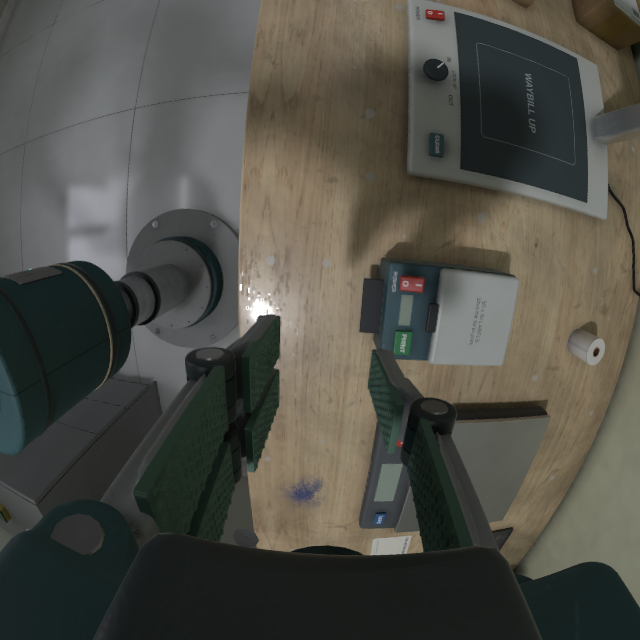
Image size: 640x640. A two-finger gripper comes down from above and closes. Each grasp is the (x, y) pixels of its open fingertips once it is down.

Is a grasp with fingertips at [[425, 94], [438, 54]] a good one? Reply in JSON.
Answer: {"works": true}

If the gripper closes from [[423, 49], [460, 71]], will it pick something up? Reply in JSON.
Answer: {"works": false, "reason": "misses"}

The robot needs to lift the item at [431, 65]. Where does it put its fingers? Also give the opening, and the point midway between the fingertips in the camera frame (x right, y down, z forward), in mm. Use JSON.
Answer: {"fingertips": [[414, 62], [450, 85]], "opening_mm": 53, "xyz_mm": [139, -302, 298]}

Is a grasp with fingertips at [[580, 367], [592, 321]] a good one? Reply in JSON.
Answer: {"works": true}

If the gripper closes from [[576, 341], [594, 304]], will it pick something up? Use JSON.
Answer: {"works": false, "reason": "finger_hits_object"}

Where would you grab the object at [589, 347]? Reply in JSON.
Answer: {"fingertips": [[575, 363], [592, 326]]}

